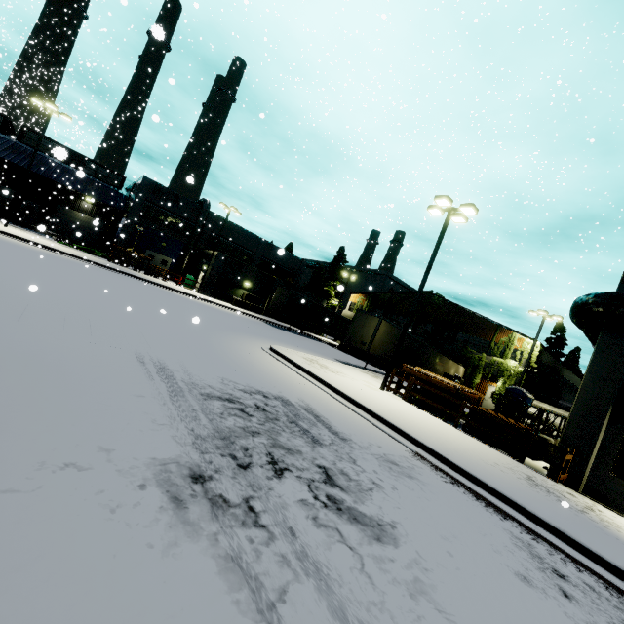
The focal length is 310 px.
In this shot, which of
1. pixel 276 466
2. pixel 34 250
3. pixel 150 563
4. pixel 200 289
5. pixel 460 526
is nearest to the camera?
pixel 150 563

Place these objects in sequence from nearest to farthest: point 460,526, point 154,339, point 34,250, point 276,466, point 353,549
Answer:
point 353,549 < point 276,466 < point 460,526 < point 154,339 < point 34,250

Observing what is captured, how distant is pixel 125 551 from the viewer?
8.79 feet

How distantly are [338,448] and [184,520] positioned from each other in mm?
4084

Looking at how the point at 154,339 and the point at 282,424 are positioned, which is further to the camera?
the point at 154,339

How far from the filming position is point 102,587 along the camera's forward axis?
92.4 inches

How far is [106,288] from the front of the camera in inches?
624

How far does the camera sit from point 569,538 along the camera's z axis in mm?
6188

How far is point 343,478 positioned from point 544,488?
7.37m

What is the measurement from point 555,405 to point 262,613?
1796 inches

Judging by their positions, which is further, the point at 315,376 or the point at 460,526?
the point at 315,376

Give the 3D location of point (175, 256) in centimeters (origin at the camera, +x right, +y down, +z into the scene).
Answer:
(-1697, -687, 3894)

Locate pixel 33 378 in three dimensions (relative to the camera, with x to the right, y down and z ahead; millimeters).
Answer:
(-4318, 1036, 4840)

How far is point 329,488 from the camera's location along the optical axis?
4.98m

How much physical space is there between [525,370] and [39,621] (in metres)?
32.4

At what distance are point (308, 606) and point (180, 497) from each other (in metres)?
1.72

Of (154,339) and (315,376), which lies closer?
(154,339)

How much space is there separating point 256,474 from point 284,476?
470 millimetres

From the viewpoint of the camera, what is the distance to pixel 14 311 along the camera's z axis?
7.43 meters

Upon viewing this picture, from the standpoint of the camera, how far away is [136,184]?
39406mm

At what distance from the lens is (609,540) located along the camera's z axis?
6.83 metres

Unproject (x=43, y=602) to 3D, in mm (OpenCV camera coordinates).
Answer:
(-1821, 1967, 2115)

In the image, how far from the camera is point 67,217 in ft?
124
